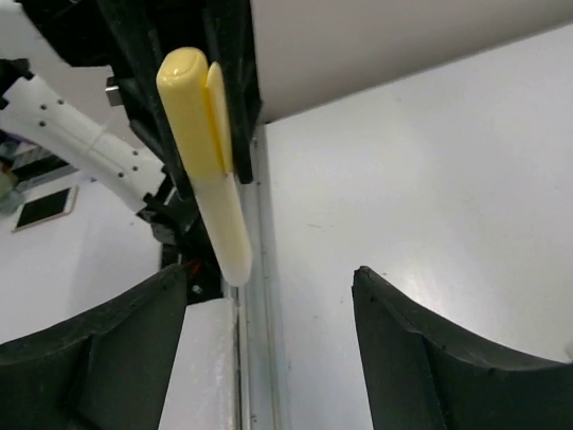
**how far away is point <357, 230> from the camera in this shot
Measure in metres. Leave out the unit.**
0.586

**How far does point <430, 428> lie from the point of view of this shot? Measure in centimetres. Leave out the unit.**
6.8

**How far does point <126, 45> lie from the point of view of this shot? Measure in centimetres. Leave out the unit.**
16.6

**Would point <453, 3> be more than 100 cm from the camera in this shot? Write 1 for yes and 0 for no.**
0

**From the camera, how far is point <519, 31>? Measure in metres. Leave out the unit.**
0.740

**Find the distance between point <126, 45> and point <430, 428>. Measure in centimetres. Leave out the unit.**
16.7

